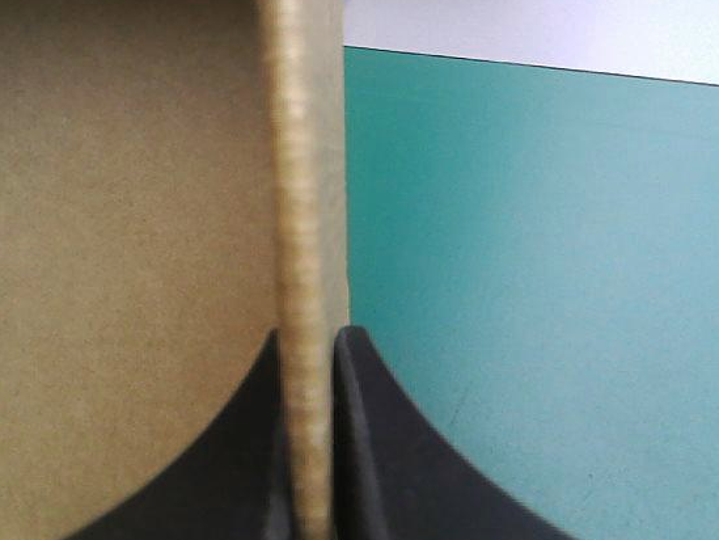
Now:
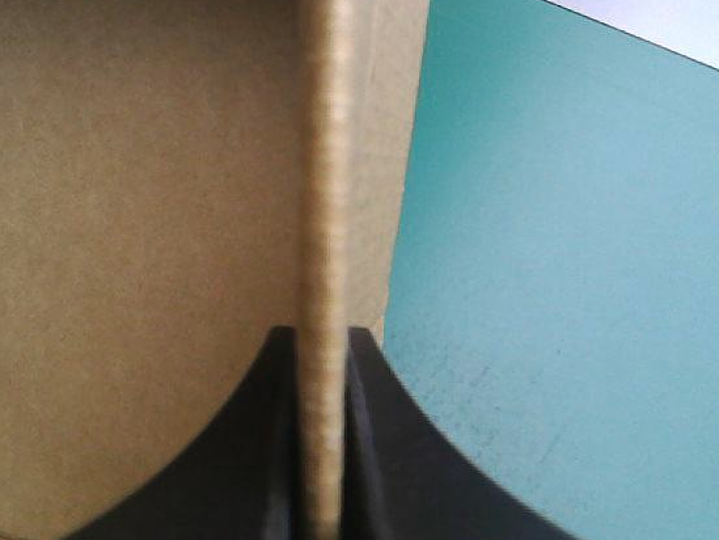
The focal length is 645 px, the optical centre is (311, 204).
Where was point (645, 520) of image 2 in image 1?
[529, 453]
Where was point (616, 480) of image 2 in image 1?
[501, 426]
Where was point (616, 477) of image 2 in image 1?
[501, 424]
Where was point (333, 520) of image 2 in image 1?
moved
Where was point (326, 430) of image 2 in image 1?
moved
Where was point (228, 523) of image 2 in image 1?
on the gripper
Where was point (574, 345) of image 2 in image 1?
[456, 328]
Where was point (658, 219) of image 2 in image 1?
[510, 210]
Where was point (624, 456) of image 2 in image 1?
[505, 406]
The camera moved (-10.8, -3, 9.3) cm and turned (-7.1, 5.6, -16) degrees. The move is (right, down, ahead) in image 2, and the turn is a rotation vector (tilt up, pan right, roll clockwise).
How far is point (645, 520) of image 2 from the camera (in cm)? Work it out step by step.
In image 1: (529, 453)
Lens distortion: small
Corrected for the turn = (529, 453) rotated by (7.1, -5.6, 16) degrees = (393, 399)
Shift in x = 393 - 645 = -252 px
Pixels from centre = 393 - 311 = 82 px
Depth = (focal length * move right - pixels from centre * move ahead) / shift = (645 * (-10.8) - 82 * 9.3) / (-252) = (-6966 - 762.6) / (-252) = -7728.6 / (-252) = 30.7 cm
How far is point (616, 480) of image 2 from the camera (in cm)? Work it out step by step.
In image 1: (501, 426)
Lens distortion: small
Corrected for the turn = (501, 426) rotated by (7.1, -5.6, 16) degrees = (376, 370)
Shift in x = 376 - 616 = -240 px
Pixels from centre = 376 - 311 = 65 px
Depth = (focal length * move right - pixels from centre * move ahead) / shift = (645 * (-10.8) - 65 * 9.3) / (-240) = (-6966 - 604.5) / (-240) = -7570.5 / (-240) = 31.5 cm
